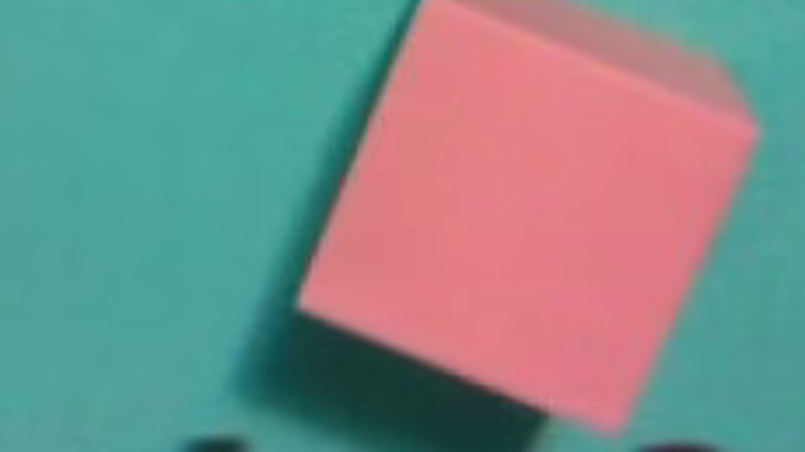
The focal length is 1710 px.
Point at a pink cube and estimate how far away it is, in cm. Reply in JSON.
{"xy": [551, 166], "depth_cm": 14.1}
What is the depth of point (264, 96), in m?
0.172
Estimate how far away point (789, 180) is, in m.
0.172
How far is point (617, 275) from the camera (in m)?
0.142
